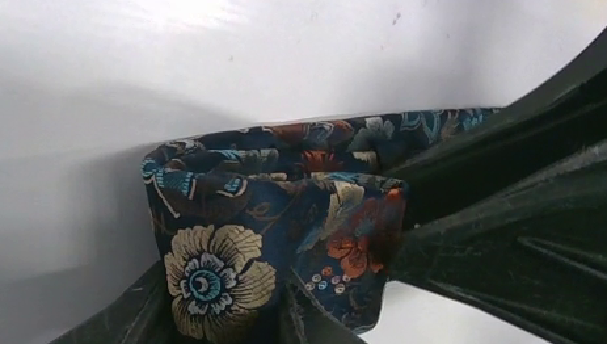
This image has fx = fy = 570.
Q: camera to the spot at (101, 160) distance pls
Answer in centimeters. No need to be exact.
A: About 14 cm
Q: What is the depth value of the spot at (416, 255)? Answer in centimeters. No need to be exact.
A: About 16 cm
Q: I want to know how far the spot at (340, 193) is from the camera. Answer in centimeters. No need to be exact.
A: About 13 cm
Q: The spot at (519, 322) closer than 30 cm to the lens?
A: Yep
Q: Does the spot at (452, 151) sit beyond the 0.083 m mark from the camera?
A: Yep
